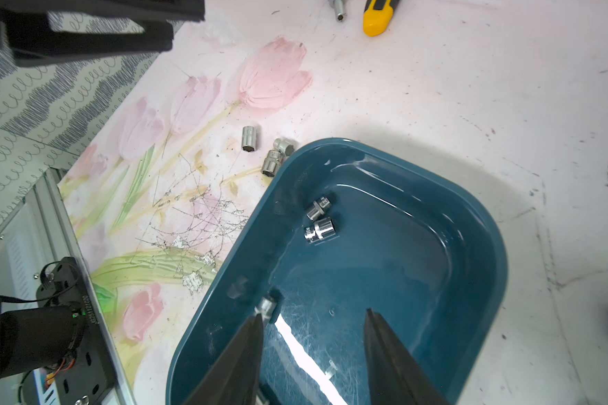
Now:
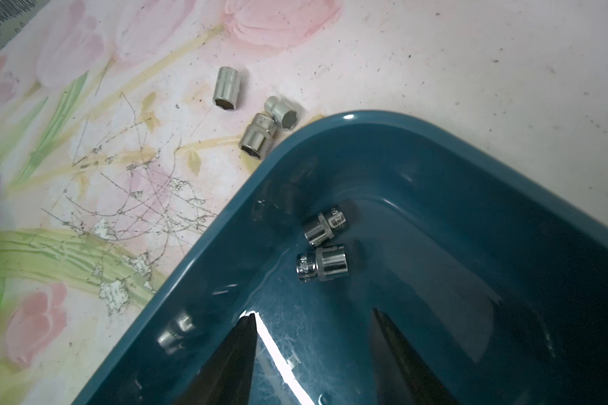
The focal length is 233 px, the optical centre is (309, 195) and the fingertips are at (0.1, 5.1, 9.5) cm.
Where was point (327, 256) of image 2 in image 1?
[321, 225]
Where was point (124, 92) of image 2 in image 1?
[181, 153]
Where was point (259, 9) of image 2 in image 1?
[261, 86]
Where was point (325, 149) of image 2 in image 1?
[309, 163]
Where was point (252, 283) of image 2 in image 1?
[279, 251]
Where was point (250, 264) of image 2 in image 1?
[276, 240]
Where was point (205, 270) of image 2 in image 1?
[247, 249]
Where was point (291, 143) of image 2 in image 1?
[285, 165]
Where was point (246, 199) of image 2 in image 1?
[264, 203]
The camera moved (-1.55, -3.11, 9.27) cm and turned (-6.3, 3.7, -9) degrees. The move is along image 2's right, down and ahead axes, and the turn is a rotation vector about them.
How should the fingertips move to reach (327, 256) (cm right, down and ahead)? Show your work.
In image 1: (321, 225)
Lens distortion: small
Without the rotation = (321, 225) rotated by (6.3, -3.7, 9) degrees = (303, 200)
Disparity in y = 200 − 256 = -56 px
Pixels from centre = 200 − 195 = 5 px
Depth = (focal length × move down − pixels from centre × move ahead) ÷ disparity = (233 × (-3.11) − 5 × 9.27) ÷ (-56) = (-724.63 − 46.35) ÷ (-56) = -770.98 ÷ (-56) = 13.8 cm
Right of the camera ≈ 1.0 cm
Down from the camera ≈ 3.4 cm
Offset = (right, down, depth) − fingertips = (1.0, 3.4, 13.8) − (0.1, 5.1, 9.5) = (0.9, -1.7, 4.3) cm
Would closing now pinch that exact spot? no
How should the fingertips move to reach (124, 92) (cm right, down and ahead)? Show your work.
In image 1: (181, 153)
Lens distortion: small
Without the rotation = (181, 153) rotated by (6.3, -3.7, 9) degrees = (167, 101)
Disparity in x = 167 − 124 = 43 px
Pixels from centre = 167 − 309 = -142 px
Depth = (focal length × move right − pixels from centre × move ahead) ÷ disparity = (233 × (-1.55) − (-142) × 9.27) ÷ 43 = (-361.15 − (-1316.34)) ÷ 43 = 955.19 ÷ 43 = 22.2 cm
Right of the camera ≈ -17.7 cm
Down from the camera ≈ -9.2 cm
Offset = (right, down, depth) − fingertips = (-17.7, -9.2, 22.2) − (0.1, 5.1, 9.5) = (-17.8, -14.3, 12.7) cm
Would closing now pinch that exact spot? no
